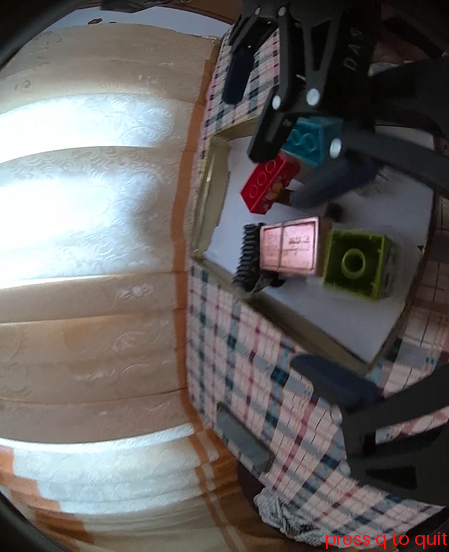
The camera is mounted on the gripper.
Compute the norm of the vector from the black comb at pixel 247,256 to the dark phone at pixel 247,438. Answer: 300 millimetres
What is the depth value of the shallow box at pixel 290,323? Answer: 180 millimetres
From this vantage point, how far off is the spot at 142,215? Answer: 406 millimetres
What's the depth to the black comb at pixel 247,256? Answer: 203 millimetres
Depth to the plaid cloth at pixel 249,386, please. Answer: 287 millimetres
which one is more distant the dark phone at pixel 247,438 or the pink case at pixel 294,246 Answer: the dark phone
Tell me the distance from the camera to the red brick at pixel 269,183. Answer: 168 millimetres
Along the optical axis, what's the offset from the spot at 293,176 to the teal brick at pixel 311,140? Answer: -60 millimetres
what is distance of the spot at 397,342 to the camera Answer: 125 millimetres
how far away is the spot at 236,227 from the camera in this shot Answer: 280 millimetres
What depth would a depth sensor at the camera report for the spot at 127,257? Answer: 369 millimetres
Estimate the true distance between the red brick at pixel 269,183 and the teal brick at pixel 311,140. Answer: 64 millimetres
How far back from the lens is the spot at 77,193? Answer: 292 millimetres
